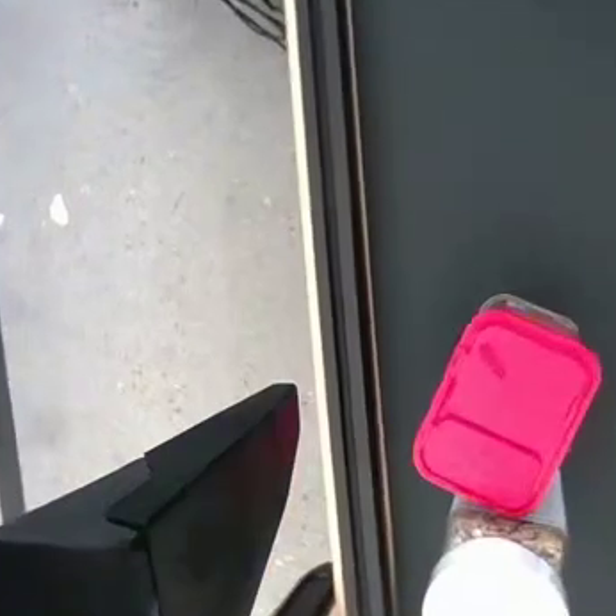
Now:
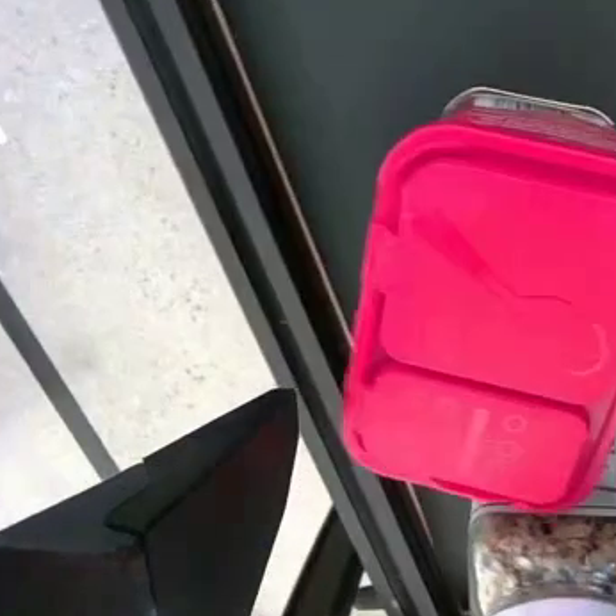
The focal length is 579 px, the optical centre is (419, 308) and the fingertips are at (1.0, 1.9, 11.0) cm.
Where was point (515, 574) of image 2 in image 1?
[471, 536]
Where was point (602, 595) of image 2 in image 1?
[523, 545]
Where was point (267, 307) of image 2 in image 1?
[341, 379]
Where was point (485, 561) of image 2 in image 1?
[455, 530]
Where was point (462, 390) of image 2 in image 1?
[483, 435]
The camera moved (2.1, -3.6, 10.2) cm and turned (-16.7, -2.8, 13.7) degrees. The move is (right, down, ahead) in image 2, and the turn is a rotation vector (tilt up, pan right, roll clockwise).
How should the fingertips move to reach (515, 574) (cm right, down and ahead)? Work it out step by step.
In image 1: (471, 536)
Lens distortion: small
With the camera's turn undone = (471, 536) rotated by (16.7, 2.8, -13.7) degrees = (526, 338)
Disparity in y = 338 − 574 = -236 px
Pixels from centre = 338 − 308 = 30 px
Depth = (focal length × move down − pixels from centre × move ahead) ÷ disparity = (579 × (-3.6) − 30 × 10.2) ÷ (-236) = (-2084.4 − 306) ÷ (-236) = -2390.4 ÷ (-236) = 10.1 cm
Right of the camera = (x − centre x) × depth ÷ focal length = (515 − 419) × 10.1 ÷ 579 = 1.7 cm
Down from the camera = (y − centre y) × depth ÷ focal length = (574 − 308) × 10.1 ÷ 579 = 4.6 cm
From the fingertips = (right, down, depth) − fingertips = (1.7, 4.6, 10.1) − (1.0, 1.9, 11.0) = (0.7, 2.7, -0.9) cm
Between the fingers? no
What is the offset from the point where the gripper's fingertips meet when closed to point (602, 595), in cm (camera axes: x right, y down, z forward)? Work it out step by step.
In image 1: (523, 545)
Lens distortion: small
With the camera's turn undone = (523, 545) rotated by (16.7, 2.8, -13.7) degrees = (576, 335)
Disparity in y = 335 − 595 = -260 px
Pixels from centre = 335 − 308 = 27 px
Depth = (focal length × move down − pixels from centre × move ahead) ÷ disparity = (579 × (-3.6) − 27 × 10.2) ÷ (-260) = (-2084.4 − 275.4) ÷ (-260) = -2359.8 ÷ (-260) = 9.1 cm
Right of the camera = (x − centre x) × depth ÷ focal length = (602 − 419) × 9.1 ÷ 579 = 2.9 cm
Down from the camera = (y − centre y) × depth ÷ focal length = (595 − 308) × 9.1 ÷ 579 = 4.5 cm
From the fingertips = (right, down, depth) − fingertips = (2.9, 4.5, 9.1) − (1.0, 1.9, 11.0) = (1.9, 2.6, -1.9) cm
Between the fingers? no
